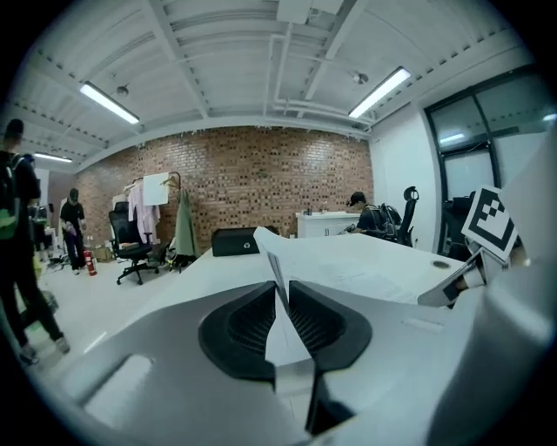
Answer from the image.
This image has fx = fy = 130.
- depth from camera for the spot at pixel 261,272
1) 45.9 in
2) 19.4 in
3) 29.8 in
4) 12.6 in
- 4
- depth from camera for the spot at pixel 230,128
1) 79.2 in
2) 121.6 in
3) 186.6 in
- 1
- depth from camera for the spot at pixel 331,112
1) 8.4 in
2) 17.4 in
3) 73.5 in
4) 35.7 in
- 3
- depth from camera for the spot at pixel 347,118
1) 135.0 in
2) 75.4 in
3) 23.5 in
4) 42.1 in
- 2
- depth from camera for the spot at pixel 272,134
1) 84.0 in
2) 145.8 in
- 1
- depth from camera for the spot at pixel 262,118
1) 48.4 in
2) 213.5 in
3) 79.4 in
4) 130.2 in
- 3
